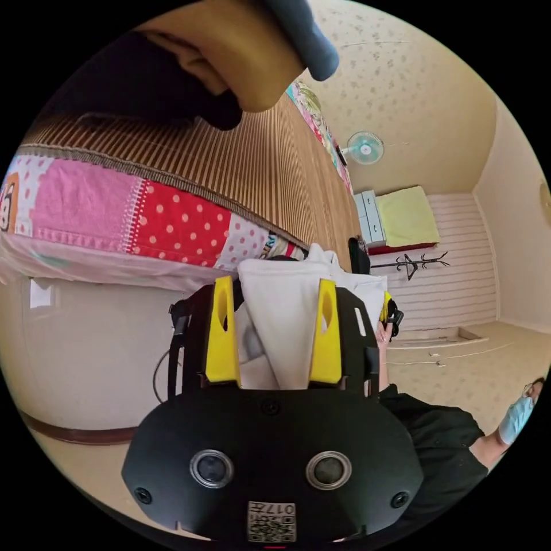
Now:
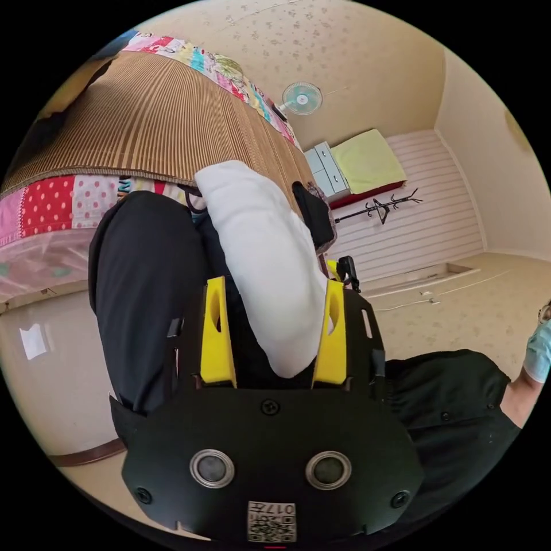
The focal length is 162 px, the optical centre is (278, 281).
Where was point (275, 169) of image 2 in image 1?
[341, 225]
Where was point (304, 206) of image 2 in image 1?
[355, 260]
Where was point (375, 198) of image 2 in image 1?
[406, 253]
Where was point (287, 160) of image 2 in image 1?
[347, 214]
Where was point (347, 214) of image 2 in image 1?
[378, 264]
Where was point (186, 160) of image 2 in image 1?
[304, 222]
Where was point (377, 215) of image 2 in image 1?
[405, 270]
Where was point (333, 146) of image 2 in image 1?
[379, 195]
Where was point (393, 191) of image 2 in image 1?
[424, 250]
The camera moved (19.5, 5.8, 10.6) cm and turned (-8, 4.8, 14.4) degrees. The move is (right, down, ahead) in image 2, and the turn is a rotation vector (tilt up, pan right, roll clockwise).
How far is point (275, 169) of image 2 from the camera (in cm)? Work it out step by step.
Same point in image 1: (341, 225)
Lens distortion: too large to triangulate
Depth: about 67.9 cm
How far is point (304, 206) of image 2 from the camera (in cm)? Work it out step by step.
Same point in image 1: (355, 260)
Lens distortion: too large to triangulate
Depth: about 80.2 cm
